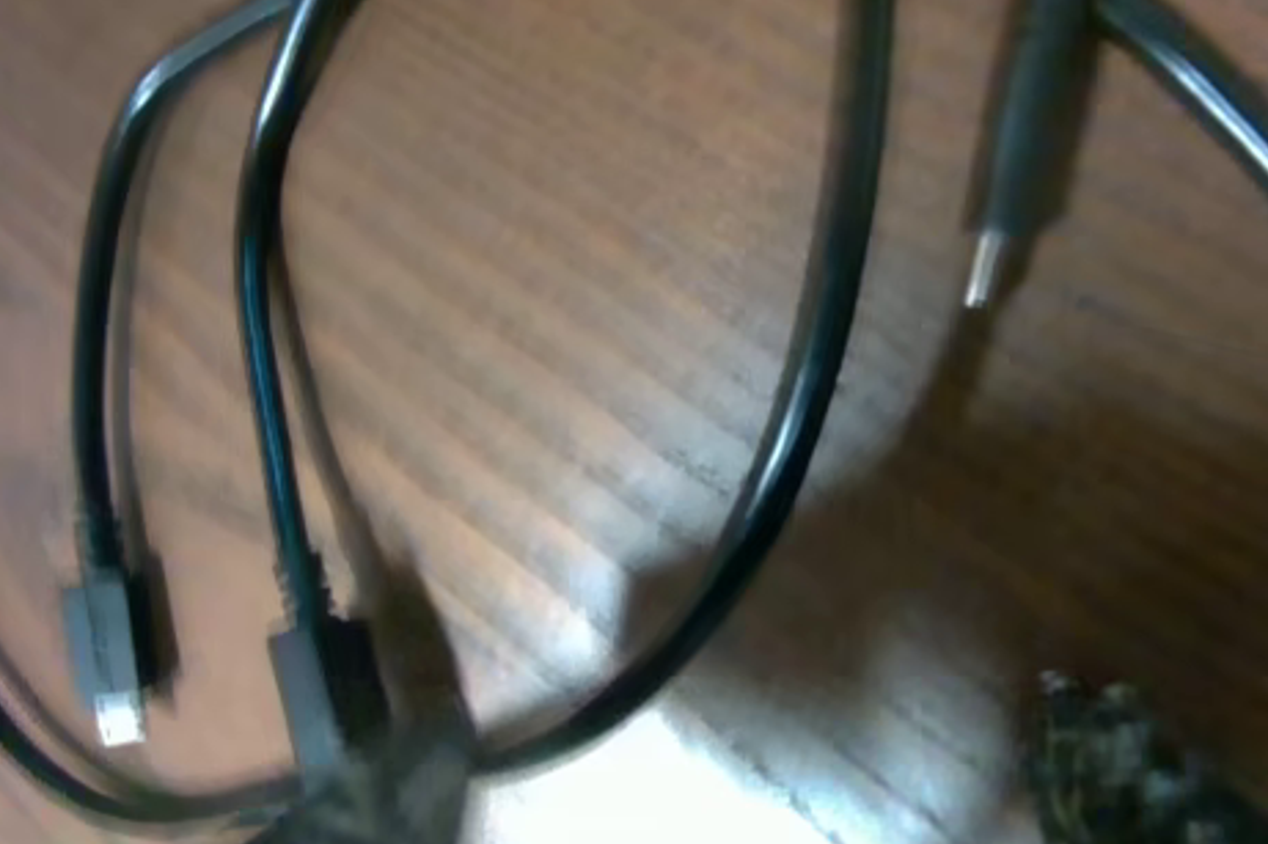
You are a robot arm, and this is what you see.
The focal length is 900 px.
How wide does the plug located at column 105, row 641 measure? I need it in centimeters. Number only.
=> 1.3
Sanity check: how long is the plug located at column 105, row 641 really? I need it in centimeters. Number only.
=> 3.0
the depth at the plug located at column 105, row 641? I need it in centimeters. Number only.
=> 14.6
